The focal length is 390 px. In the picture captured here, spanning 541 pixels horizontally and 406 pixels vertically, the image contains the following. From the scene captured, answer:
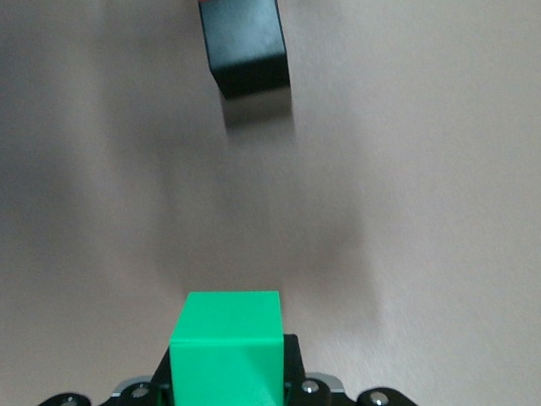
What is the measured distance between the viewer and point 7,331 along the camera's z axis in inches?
8.11

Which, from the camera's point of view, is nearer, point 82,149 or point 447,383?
point 447,383

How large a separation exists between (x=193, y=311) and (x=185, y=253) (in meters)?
0.067

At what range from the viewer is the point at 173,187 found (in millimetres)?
203

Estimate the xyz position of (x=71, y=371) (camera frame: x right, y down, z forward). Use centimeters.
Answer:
(-10.6, 9.0, 20.1)

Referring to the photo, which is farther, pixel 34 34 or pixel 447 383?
pixel 34 34

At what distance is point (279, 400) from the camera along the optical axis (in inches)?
4.67

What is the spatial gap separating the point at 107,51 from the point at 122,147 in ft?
0.180

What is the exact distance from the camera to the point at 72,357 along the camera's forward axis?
201 mm

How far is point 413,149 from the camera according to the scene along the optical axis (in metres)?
0.193

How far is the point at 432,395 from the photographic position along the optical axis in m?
0.182

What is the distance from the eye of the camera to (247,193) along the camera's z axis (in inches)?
7.85

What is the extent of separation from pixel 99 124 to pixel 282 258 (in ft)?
0.404

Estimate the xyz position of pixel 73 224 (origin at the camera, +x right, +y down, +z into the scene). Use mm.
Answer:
(-107, 11, 208)

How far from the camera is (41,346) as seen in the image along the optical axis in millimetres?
203

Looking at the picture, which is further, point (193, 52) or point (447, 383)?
point (193, 52)

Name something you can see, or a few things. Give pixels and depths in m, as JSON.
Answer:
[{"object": "black cube", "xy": [250, 46], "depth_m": 0.167}, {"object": "green cube", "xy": [228, 349], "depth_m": 0.116}]

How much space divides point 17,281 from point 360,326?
7.26 inches
